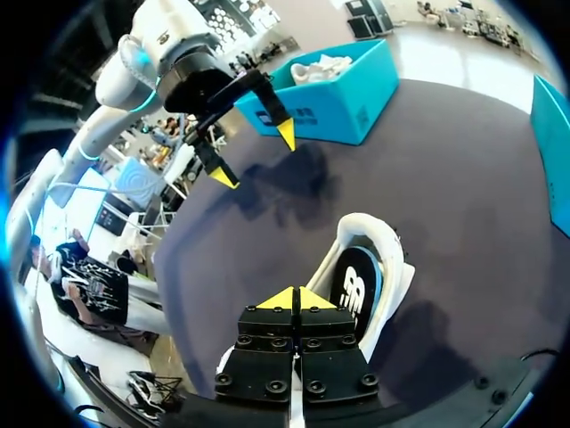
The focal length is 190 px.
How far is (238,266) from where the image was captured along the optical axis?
0.342 m

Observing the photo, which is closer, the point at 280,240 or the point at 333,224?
the point at 333,224

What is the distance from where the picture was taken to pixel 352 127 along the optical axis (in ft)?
0.982

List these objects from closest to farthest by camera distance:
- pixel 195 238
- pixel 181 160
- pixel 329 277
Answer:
pixel 329 277
pixel 195 238
pixel 181 160

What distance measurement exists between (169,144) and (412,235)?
3589 millimetres

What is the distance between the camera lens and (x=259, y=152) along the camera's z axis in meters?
0.503

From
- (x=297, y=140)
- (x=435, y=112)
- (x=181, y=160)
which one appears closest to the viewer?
(x=435, y=112)

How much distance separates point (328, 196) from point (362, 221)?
187 millimetres

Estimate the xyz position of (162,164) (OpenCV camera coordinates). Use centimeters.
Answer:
(-273.5, -110.7, 296.2)

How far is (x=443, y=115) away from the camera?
0.255 metres

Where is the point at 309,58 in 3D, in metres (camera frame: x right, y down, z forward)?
(0.038, -0.516, 0.438)

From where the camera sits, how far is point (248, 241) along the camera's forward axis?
35.7 centimetres

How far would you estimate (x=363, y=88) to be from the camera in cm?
27.1

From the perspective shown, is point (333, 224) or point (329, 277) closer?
point (329, 277)

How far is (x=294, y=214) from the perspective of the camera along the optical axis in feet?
1.084

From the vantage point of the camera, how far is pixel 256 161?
48.6cm

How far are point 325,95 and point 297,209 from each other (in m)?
0.205

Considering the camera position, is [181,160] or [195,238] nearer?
[195,238]

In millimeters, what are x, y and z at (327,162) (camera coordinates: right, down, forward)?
(57, -109, 349)

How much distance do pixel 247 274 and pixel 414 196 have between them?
30.6 centimetres

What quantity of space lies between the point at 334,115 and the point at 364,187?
14.2 cm

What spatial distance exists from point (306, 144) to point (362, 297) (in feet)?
1.192

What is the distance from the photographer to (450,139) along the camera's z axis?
23.0 cm
